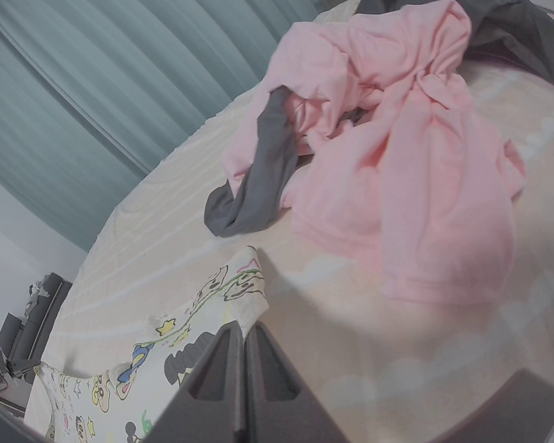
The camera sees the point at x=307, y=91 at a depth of 15 cm.
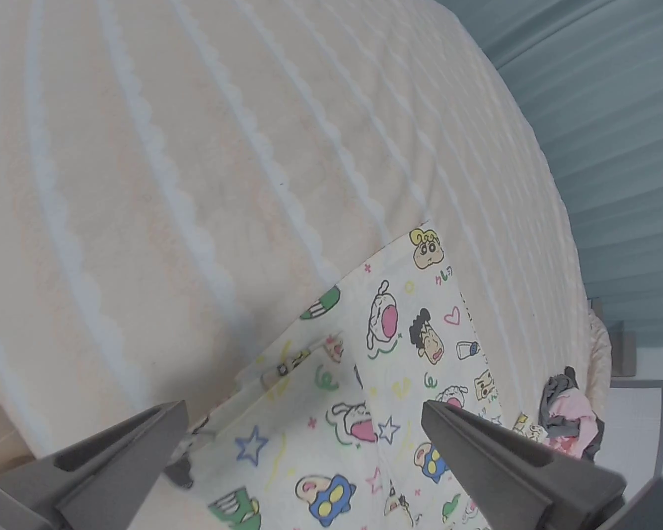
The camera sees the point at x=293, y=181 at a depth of 20 cm.
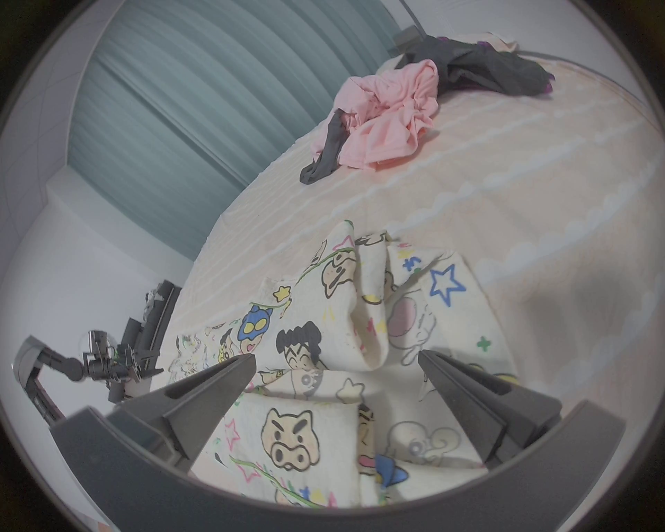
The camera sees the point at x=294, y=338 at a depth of 12 cm.
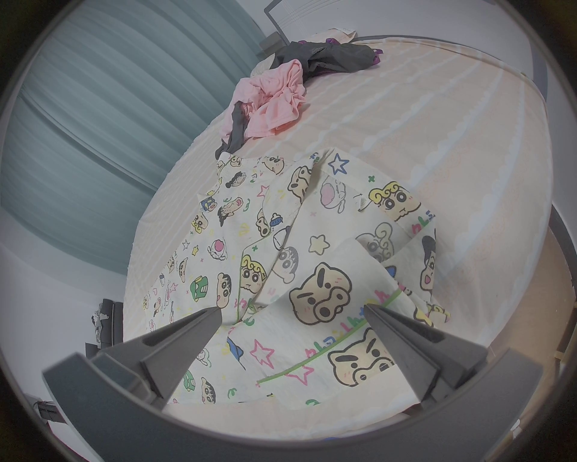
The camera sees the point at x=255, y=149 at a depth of 32 cm.
